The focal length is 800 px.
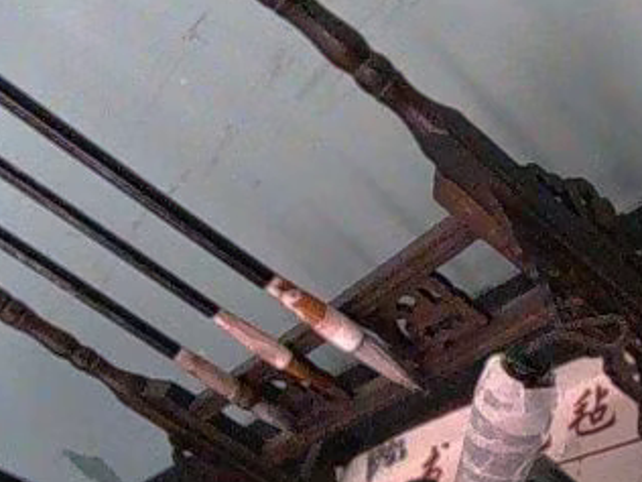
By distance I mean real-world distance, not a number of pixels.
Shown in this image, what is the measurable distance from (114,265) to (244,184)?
0.496 ft

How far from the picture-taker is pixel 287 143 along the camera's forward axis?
44.4cm

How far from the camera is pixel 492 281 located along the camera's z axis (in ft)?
1.499

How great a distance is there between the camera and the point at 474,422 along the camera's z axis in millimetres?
131

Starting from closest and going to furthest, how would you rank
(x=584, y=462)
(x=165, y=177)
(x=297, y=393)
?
(x=584, y=462)
(x=297, y=393)
(x=165, y=177)

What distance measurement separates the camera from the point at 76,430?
82.3 centimetres

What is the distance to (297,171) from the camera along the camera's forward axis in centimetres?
45.7

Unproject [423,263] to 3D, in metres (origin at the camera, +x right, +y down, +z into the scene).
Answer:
(0.039, 0.008, 0.296)

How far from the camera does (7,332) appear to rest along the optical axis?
0.714 metres

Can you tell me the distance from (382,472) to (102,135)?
252mm

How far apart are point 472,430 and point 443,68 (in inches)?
10.47

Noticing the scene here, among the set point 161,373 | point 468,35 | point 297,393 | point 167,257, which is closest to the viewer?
point 468,35

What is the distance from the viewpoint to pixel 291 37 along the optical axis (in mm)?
393

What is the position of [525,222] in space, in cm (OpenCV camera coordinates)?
(6.8, -0.6, 25.9)

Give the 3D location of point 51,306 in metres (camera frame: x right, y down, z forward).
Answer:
(-0.207, 0.051, 0.658)

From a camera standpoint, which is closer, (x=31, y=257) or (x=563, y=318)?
(x=563, y=318)

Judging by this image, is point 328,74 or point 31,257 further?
point 328,74

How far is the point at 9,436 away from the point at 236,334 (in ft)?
2.076

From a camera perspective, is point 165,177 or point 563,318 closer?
point 563,318

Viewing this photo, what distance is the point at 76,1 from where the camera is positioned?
42.2 cm

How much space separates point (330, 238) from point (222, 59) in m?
0.128

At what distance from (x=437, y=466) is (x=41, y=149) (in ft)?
1.003

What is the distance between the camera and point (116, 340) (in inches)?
26.17
